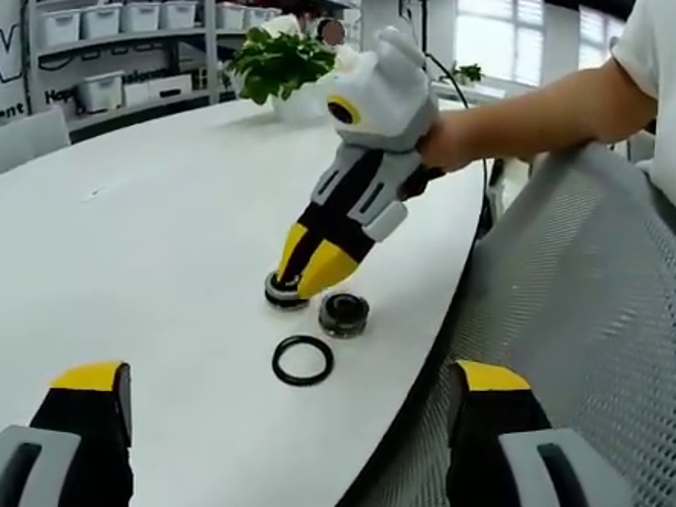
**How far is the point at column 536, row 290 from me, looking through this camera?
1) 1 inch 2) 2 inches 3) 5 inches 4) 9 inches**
4

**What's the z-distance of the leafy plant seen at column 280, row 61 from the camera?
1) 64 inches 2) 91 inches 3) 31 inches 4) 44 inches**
3

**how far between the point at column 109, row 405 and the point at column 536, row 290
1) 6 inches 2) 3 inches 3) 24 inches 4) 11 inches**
4

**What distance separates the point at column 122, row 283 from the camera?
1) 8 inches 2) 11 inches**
2

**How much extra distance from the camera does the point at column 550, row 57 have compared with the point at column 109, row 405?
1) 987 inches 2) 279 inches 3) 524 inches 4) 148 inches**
4

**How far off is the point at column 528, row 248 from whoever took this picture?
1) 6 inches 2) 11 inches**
2

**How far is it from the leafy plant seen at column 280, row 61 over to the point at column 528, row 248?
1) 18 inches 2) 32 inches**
2

